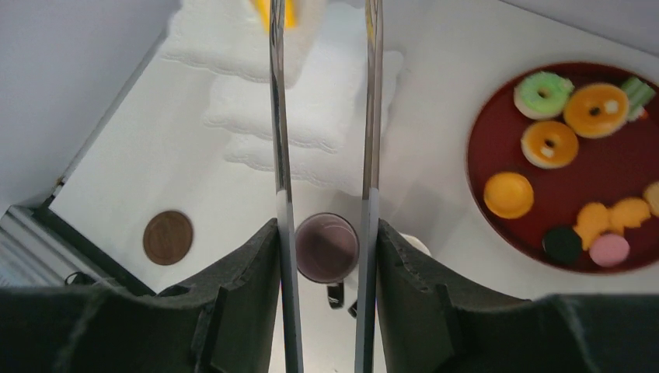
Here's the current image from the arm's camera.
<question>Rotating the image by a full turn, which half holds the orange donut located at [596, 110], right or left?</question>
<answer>right</answer>
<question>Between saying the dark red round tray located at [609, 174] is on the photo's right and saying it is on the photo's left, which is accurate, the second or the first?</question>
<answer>the first</answer>
